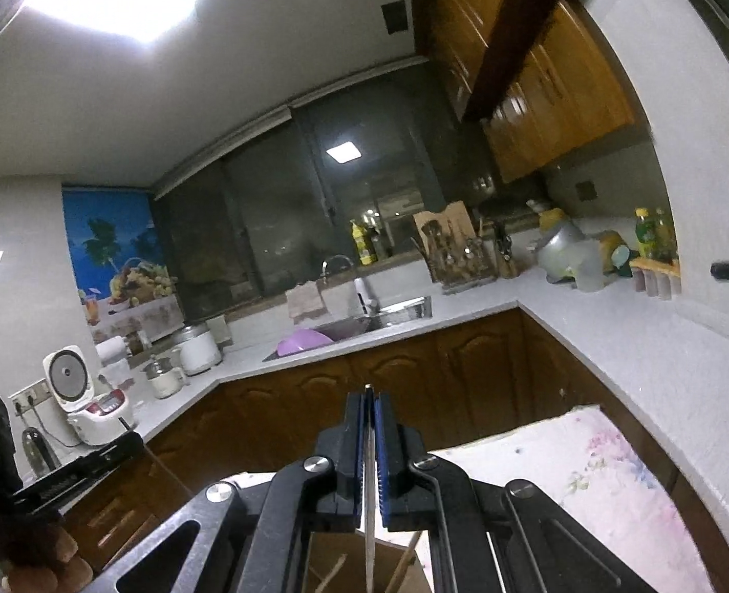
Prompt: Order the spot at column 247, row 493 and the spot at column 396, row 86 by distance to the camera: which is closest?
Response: spot at column 247, row 493

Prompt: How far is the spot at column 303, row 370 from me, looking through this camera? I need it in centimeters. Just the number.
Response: 132

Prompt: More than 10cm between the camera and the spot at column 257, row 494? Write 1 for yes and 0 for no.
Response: 0

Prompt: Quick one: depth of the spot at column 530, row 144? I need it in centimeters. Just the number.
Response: 105

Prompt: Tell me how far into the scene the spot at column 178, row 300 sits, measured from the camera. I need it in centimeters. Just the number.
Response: 216

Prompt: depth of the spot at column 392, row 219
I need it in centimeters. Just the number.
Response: 182

